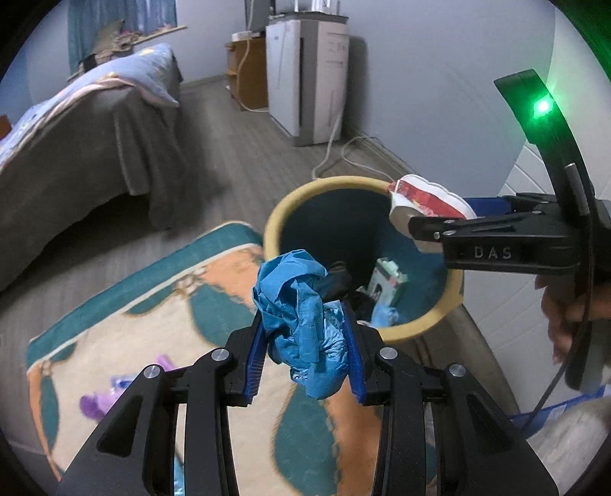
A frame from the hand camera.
### Give me the direct distance from the crumpled blue plastic wad @ [301, 324] to the small carton @ [386, 282]. Use mm. Roughly is fine.
368 millimetres.

### Report the depth value at the round bin @ [278, 213]. Use mm. Roughly is fine.
301 millimetres.

### What is the distance between the camera and the crumpled blue plastic wad @ [301, 324] in mm? Roughly is fine.
87 millimetres.

